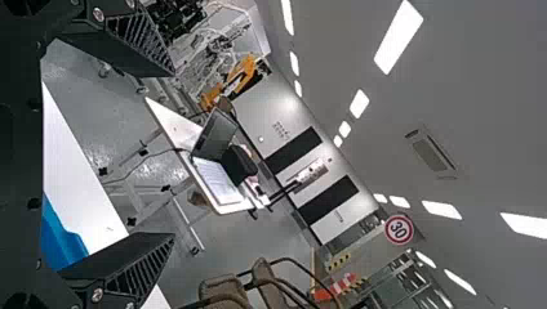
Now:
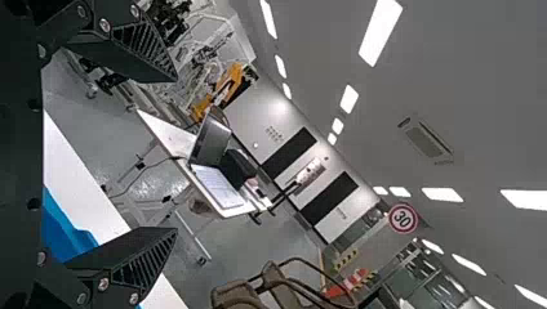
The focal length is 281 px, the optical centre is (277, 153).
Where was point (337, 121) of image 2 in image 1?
[345, 124]
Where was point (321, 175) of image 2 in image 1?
[323, 176]
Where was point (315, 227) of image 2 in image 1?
[311, 227]
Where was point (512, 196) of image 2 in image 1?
[512, 220]
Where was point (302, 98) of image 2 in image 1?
[312, 98]
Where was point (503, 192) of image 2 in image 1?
[503, 215]
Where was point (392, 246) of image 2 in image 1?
[385, 255]
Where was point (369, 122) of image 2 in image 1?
[377, 129]
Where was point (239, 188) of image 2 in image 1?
[238, 184]
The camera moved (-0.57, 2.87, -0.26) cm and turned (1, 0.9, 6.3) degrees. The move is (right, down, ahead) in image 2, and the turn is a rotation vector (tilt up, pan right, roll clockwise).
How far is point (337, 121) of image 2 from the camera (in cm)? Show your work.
In image 1: (345, 124)
Lens distortion: small
With the camera's turn undone = (345, 124) rotated by (-1, -0.9, -6.3) degrees = (337, 122)
Parallax in y = 122 - 121 = 1 px, too small to triangulate
Estimated depth ~ 694.7 cm
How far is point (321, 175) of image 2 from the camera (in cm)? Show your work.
In image 1: (323, 176)
Lens distortion: small
With the camera's turn undone = (323, 176) rotated by (-1, -0.9, -6.3) degrees = (321, 176)
Parallax in y = 176 - 175 = 1 px, too small to triangulate
Estimated depth ~ 961.0 cm
